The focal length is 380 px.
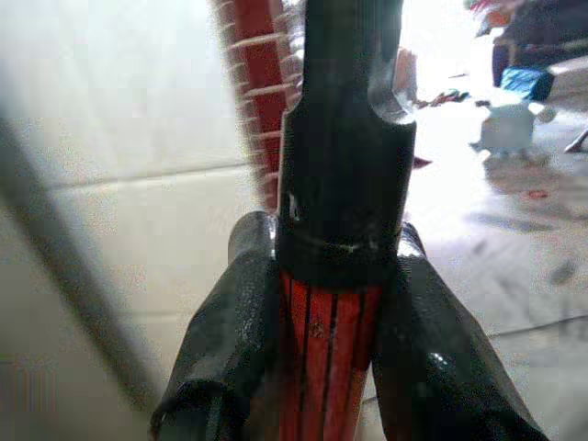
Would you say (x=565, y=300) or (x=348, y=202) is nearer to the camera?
(x=348, y=202)

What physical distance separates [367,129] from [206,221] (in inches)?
18.22

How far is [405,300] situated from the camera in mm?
65

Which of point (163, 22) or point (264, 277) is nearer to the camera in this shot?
point (264, 277)

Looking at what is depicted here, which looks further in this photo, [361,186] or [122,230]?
[122,230]

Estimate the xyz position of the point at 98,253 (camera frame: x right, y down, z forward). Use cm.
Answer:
(-29.4, 5.0, 54.8)

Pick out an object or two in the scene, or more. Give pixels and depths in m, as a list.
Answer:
- black cap [344, 165]: 0.059 m

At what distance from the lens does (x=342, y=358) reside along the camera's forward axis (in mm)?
74

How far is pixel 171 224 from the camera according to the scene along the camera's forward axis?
0.510m

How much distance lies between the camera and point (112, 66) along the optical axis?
416 mm

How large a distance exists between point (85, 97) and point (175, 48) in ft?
0.426

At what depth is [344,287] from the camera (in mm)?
67

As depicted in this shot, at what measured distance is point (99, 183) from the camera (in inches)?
19.37

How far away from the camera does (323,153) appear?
0.060 metres

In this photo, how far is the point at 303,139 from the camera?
61 millimetres

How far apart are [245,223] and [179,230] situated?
0.438 meters

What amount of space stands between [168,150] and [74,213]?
18.2 cm

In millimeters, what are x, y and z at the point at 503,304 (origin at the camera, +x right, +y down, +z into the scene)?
(584, 240, 1042)
